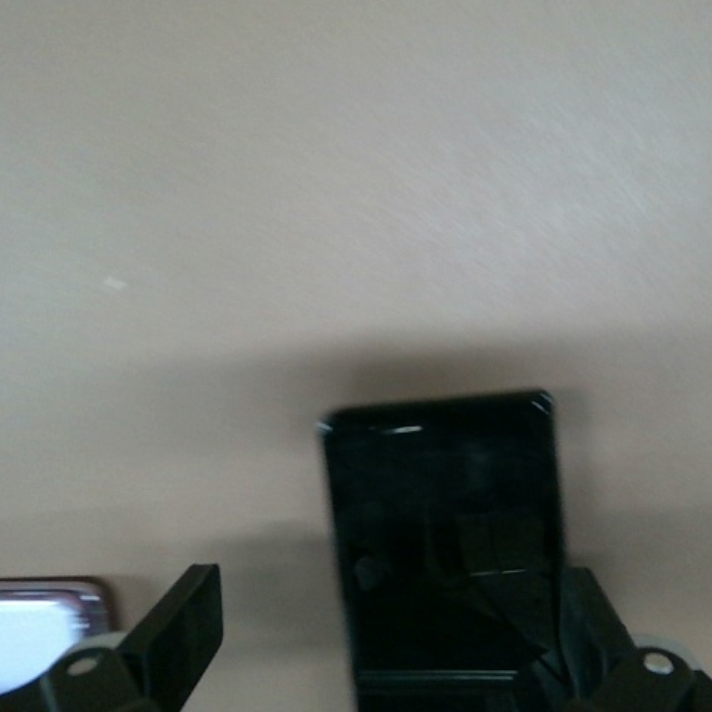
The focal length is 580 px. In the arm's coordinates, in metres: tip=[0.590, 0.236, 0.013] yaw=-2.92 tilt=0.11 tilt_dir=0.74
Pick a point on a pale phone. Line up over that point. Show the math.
Pale phone: pixel (23, 625)
Where the gripper would land: (397, 562)
Gap right in the picture ≈ -0.122 m
Gap up in the picture ≈ -0.023 m
Picture right, in the arm's axes = (cos(yaw), sin(yaw)) = (cos(-2.92), sin(-2.92)) = (-0.976, -0.220)
Picture up, in the arm's axes = (-sin(yaw), cos(yaw)) = (0.220, -0.976)
Move = gap right × picture right + gap up × picture up = -0.122 × (-0.976, -0.220) + (-0.023) × (0.220, -0.976) = (0.114, 0.049) m
Goal = tip + move = (0.590, 0.236) + (0.114, 0.049) = (0.704, 0.285) m
Distance to move = √(0.114² + 0.049²) = 0.124 m
Lined up to begin with (within 0.02 m)? 0.124 ≥ 0.02, so no
